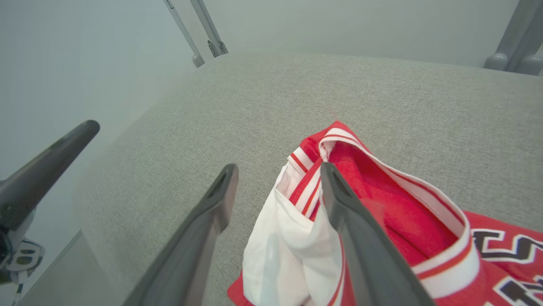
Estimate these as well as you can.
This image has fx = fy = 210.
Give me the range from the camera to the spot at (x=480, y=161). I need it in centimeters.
Around 18 centimeters.
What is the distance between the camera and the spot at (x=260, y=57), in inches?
Roughly 18 inches from the viewpoint.
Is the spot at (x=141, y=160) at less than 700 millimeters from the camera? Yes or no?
yes
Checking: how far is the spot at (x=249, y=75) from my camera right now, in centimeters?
I'd estimate 41 centimeters.
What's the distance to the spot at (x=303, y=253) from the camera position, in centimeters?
It's 15 centimeters away.
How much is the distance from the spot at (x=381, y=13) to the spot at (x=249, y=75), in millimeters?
It comes to 398 millimeters.
